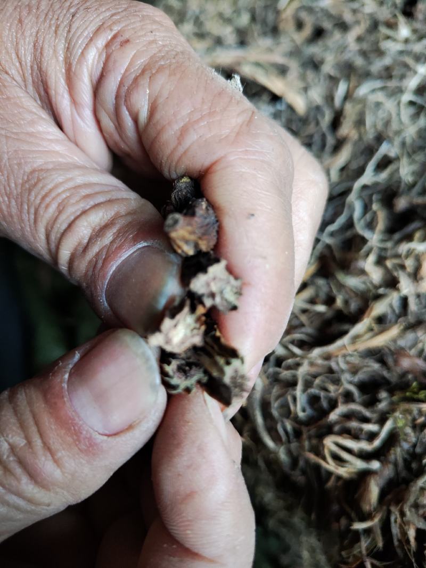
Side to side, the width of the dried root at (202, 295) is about 11 mm.
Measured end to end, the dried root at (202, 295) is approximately 33 mm.
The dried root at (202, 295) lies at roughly 108 mm from the camera.
